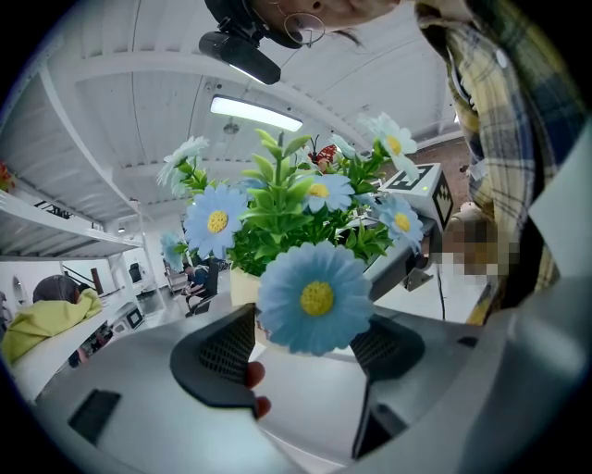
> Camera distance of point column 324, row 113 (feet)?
7.0
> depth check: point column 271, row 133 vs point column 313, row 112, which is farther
point column 271, row 133
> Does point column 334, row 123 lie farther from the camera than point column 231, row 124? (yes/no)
yes
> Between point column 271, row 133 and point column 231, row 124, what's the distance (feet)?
3.0
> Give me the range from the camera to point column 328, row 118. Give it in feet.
7.6
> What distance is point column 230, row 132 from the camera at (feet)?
7.5
